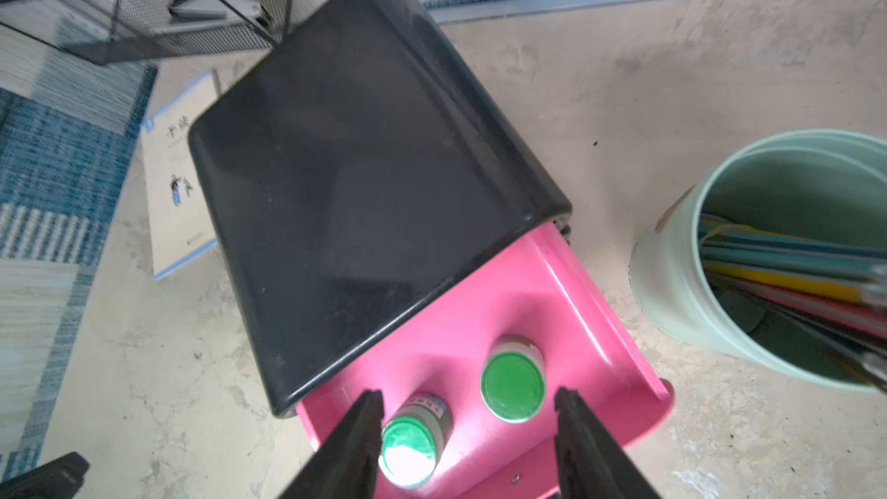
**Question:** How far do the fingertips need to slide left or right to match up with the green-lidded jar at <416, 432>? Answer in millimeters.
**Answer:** 28mm to the left, roughly.

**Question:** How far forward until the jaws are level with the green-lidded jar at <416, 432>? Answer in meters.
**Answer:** Roughly 0.045m ahead of the tips.

